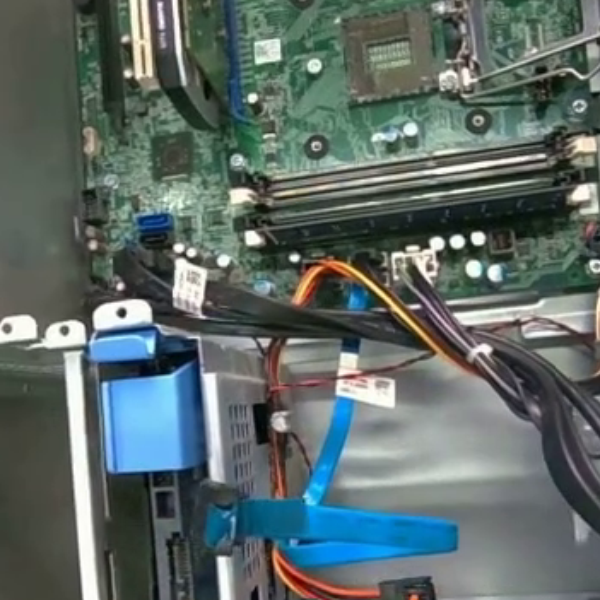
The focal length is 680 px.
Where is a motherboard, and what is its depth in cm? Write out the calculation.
Position in the image: (284, 118)
Edges: (82, 135), (595, 135)
Apparent span = 595 - 82 = 513 px
Real span: about 24.1 cm
Distance = focal length * real span / apparent span = 680 * 24.1 / 513 = 31.9 cm
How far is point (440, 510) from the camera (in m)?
0.327
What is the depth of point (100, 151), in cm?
34.5
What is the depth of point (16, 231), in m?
0.272
